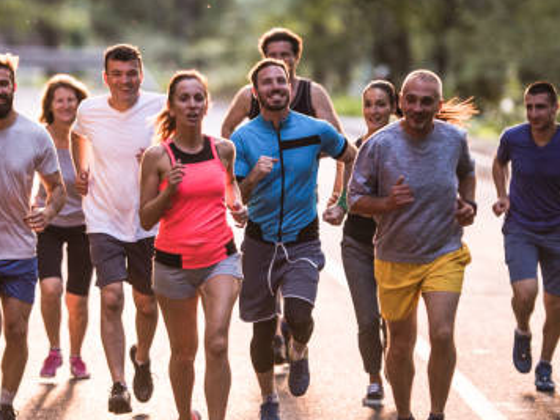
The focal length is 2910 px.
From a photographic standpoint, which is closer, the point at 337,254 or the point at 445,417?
the point at 445,417

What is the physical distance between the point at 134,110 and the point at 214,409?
121 inches

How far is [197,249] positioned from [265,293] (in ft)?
5.95

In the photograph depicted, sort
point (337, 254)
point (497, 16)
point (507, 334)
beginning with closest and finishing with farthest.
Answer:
point (507, 334) < point (337, 254) < point (497, 16)

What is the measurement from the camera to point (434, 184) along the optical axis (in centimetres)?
1440

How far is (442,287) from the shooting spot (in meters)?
14.5

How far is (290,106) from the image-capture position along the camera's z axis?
56.0ft

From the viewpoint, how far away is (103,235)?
17.1 m

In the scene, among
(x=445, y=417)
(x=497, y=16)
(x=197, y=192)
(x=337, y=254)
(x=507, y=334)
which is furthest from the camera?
(x=497, y=16)

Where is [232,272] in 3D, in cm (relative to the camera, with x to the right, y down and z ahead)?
(-23, 31, 1420)

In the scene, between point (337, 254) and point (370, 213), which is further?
point (337, 254)

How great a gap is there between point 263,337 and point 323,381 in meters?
2.71

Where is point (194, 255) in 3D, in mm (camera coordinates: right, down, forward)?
(-414, 220, 14067)

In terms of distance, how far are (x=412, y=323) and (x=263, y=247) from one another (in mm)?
1197

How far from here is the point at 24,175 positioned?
15.8 meters

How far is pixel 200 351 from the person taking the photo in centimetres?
2134

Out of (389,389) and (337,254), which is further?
(337,254)

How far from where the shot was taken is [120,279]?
56.0 feet

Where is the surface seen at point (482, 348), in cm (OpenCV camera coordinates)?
(143, 98, 2058)

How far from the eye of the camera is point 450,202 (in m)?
14.5

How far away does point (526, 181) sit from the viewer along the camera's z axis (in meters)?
17.9

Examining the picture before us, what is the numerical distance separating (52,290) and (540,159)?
327 centimetres

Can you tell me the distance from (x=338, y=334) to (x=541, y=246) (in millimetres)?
4204
